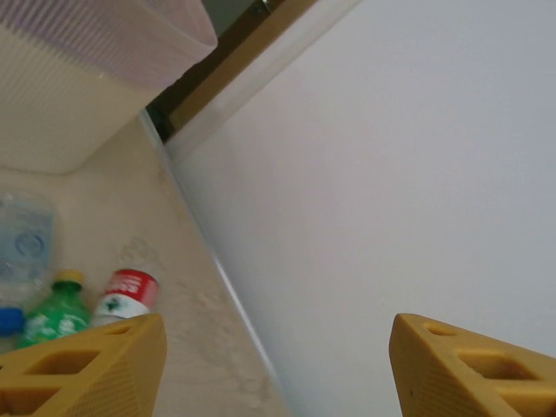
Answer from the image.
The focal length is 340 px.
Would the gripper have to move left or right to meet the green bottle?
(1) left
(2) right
1
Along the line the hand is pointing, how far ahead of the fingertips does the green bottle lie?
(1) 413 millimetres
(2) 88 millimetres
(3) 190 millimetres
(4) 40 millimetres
3
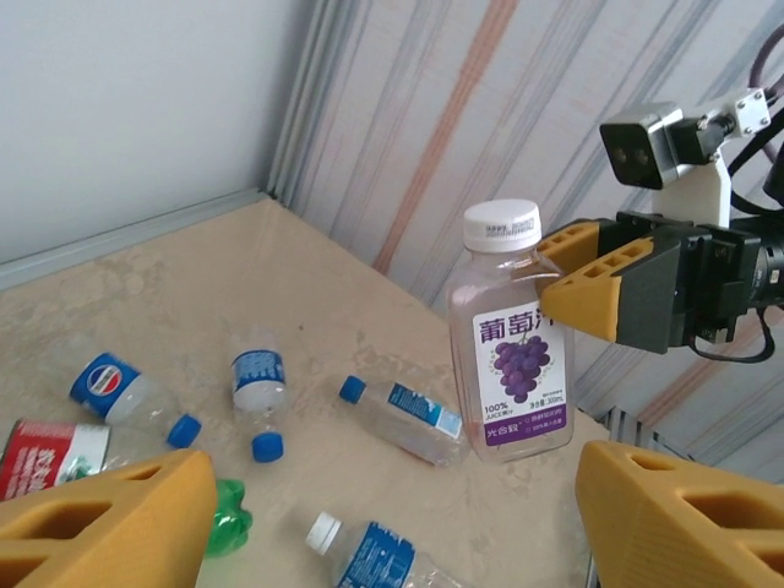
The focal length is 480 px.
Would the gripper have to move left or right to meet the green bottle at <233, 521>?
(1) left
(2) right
1
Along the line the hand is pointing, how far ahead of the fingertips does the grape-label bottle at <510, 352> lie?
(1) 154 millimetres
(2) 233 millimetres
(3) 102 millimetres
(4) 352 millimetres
1
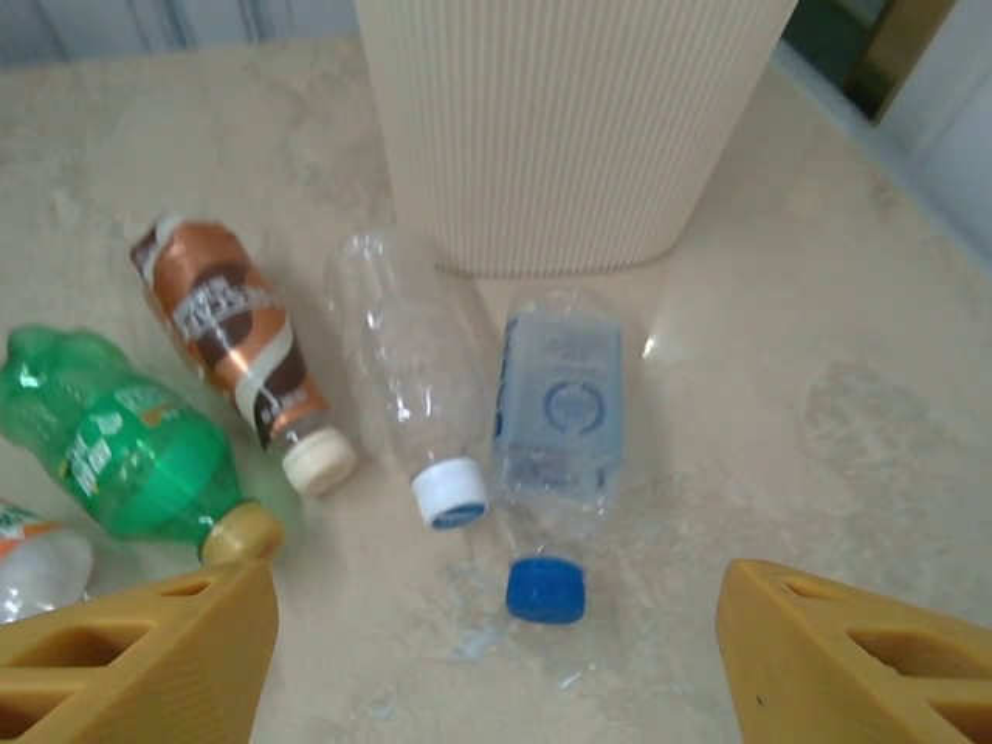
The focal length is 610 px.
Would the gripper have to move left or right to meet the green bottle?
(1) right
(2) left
2
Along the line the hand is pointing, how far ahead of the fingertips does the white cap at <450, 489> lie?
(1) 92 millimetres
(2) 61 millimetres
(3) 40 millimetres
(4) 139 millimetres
4
